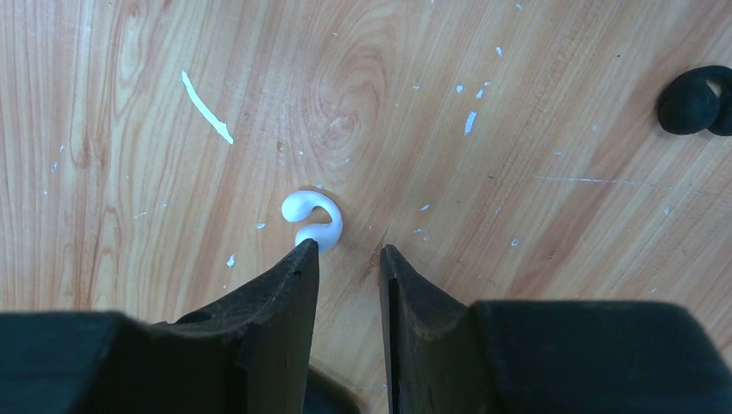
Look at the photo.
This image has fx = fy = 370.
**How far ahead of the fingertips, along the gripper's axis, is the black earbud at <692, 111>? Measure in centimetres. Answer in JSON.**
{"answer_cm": 1.6}

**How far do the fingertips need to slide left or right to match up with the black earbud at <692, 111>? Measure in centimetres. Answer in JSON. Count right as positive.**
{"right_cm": 11.1}

